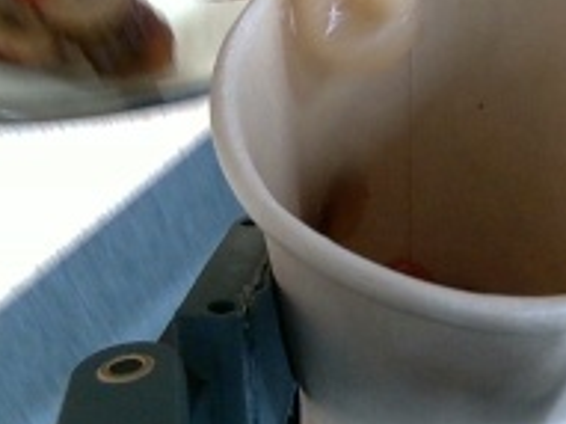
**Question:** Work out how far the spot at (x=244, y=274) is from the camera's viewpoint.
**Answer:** In camera coordinates, the spot at (x=244, y=274) has a depth of 8.5 cm.

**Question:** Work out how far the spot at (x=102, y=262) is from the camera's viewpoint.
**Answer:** In camera coordinates, the spot at (x=102, y=262) has a depth of 116.6 cm.

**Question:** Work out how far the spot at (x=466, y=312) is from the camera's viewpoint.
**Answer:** In camera coordinates, the spot at (x=466, y=312) has a depth of 5.8 cm.

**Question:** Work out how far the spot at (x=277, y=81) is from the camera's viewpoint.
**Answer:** In camera coordinates, the spot at (x=277, y=81) has a depth of 9.2 cm.

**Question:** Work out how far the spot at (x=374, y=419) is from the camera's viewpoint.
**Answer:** In camera coordinates, the spot at (x=374, y=419) has a depth of 7.9 cm.

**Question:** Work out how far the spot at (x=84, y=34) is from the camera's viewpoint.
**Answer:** In camera coordinates, the spot at (x=84, y=34) has a depth of 12.4 cm.

